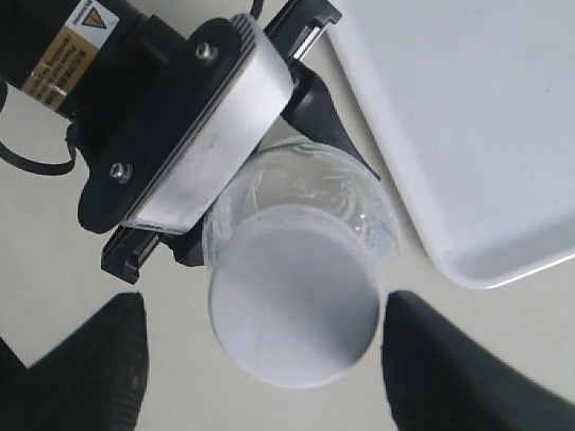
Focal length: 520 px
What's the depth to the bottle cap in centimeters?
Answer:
11.6
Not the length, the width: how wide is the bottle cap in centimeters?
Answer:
3.7
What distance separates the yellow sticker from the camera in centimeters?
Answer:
19.6
